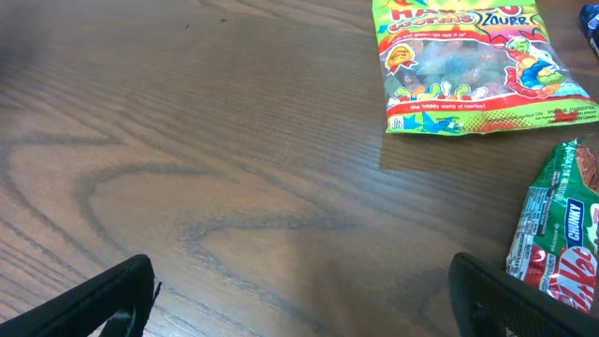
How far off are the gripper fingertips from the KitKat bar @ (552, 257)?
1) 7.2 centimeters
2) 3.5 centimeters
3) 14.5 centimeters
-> 3
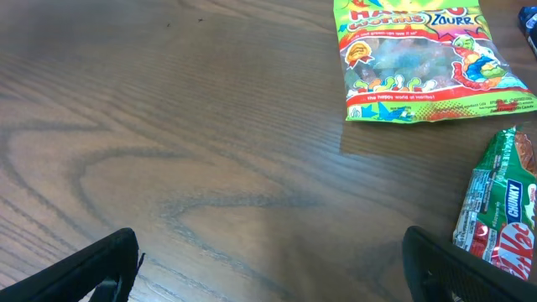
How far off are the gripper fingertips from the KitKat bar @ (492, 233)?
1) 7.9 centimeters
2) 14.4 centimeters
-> 2
